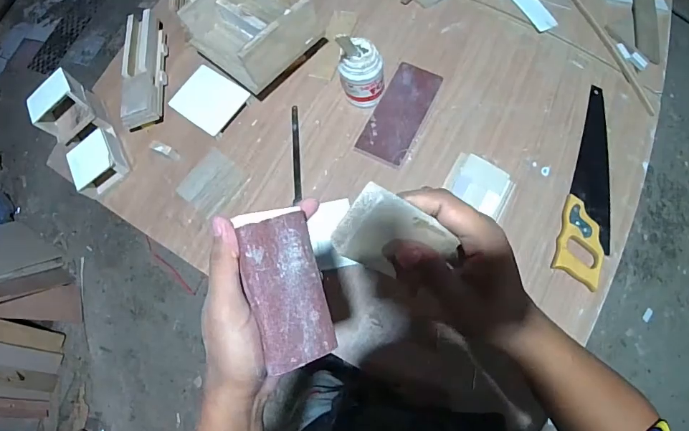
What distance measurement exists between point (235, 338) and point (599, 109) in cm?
85.2

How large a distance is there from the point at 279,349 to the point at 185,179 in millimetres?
645

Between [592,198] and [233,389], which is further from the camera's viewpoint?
[592,198]

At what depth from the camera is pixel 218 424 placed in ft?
0.90

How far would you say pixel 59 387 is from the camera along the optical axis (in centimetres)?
147.1

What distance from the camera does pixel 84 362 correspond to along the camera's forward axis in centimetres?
151.5

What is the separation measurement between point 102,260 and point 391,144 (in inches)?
55.20

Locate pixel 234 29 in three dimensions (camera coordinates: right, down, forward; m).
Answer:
(-0.221, -0.394, 0.847)

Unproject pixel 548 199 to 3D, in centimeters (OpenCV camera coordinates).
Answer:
(37.4, -3.4, 74.8)

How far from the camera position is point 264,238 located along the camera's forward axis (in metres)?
0.28

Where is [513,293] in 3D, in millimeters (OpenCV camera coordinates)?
(114, 50, 279)

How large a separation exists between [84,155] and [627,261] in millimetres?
1767

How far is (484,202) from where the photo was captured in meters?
0.72

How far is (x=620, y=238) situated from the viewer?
71.5 centimetres

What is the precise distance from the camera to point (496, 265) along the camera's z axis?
0.28 meters

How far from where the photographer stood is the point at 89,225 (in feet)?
5.58

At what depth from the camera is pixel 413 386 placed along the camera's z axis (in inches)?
26.92

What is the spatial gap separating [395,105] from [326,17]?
0.30 metres

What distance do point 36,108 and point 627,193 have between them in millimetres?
1218
